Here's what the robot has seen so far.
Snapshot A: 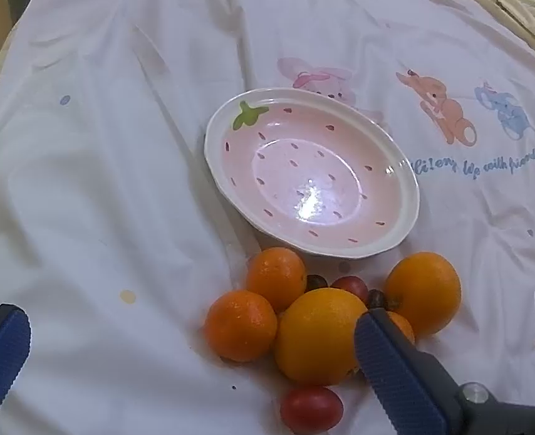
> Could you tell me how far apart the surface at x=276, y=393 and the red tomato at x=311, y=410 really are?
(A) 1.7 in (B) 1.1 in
B
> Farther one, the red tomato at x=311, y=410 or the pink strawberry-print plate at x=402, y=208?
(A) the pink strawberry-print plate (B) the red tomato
A
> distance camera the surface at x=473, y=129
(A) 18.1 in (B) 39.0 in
A
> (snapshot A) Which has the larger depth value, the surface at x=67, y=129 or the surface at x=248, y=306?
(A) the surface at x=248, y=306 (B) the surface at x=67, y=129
B
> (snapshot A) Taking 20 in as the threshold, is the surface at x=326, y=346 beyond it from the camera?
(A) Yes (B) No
B
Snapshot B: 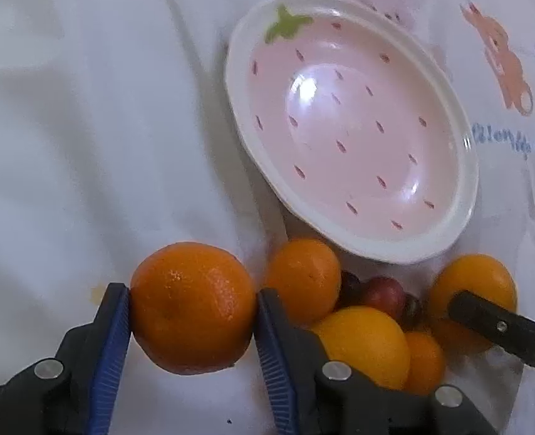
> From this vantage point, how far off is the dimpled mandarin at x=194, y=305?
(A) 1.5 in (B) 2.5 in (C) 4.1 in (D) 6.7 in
C
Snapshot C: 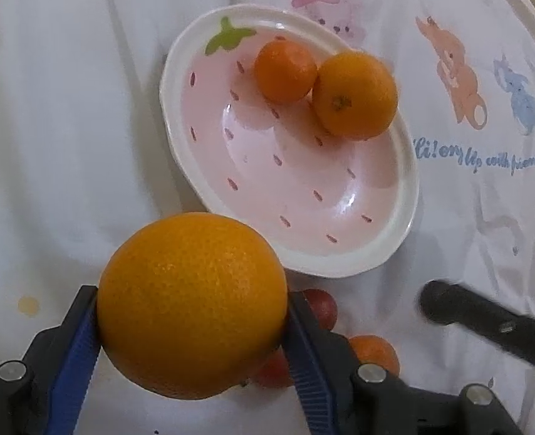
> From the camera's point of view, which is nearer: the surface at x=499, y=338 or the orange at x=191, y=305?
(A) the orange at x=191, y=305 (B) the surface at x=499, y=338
A
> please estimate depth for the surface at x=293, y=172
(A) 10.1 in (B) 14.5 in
A
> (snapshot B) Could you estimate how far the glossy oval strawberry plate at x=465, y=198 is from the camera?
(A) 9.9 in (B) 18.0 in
A
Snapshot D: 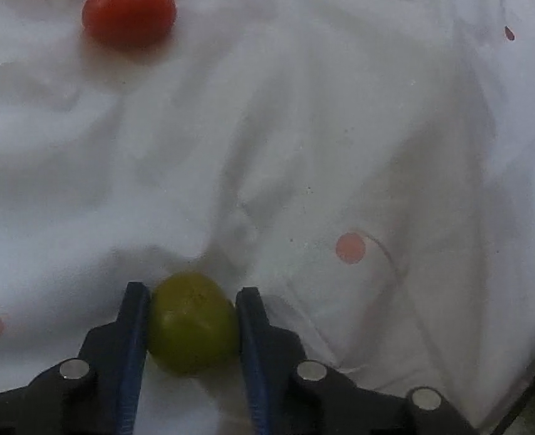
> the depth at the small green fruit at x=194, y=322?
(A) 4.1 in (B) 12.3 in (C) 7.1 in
A
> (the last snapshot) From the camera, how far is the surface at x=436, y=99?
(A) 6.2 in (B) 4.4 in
A
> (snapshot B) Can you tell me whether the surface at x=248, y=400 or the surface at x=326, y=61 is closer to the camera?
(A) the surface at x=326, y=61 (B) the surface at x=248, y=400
B
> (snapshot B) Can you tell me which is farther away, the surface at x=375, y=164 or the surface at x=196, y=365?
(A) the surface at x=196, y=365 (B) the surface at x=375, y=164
B
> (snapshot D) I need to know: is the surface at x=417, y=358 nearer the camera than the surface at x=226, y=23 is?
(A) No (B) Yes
B
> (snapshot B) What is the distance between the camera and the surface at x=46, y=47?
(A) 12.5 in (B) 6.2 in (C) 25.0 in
B
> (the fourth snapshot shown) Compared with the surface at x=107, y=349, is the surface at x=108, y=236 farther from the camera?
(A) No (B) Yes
B
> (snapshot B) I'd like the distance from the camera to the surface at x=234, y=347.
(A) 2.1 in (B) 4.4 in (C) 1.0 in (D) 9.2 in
B
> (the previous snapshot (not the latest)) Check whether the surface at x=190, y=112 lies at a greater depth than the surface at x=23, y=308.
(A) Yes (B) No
A
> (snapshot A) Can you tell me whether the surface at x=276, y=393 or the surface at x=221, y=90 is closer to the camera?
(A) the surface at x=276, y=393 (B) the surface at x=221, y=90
A
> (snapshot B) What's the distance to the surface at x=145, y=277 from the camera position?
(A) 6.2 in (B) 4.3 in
B
